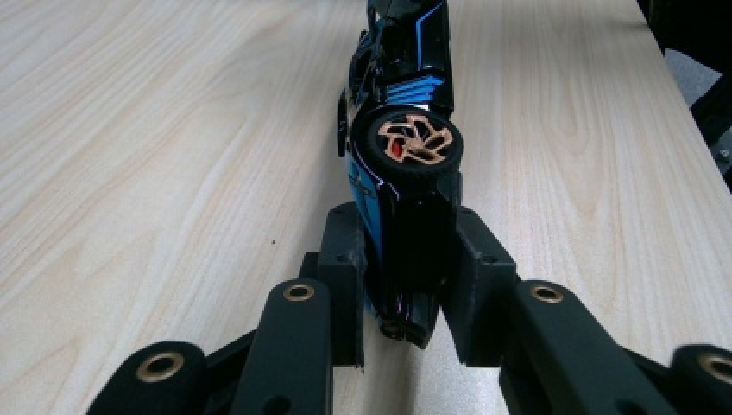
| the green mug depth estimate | no green mug visible |
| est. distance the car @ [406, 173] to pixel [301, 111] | 135 mm |
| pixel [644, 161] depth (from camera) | 180 mm |
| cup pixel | not in the image |
